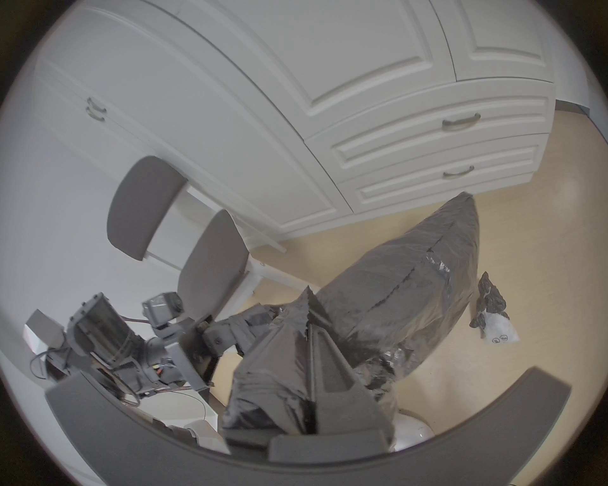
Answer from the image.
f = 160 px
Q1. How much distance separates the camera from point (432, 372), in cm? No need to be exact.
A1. Its depth is about 33cm.

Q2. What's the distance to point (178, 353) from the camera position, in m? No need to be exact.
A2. The depth is 0.10m.

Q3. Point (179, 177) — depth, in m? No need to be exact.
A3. Close to 0.46m.

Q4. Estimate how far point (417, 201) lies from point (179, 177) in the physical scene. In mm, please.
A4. Around 865mm.

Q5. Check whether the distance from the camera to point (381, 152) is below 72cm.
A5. yes

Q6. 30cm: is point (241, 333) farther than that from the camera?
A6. no

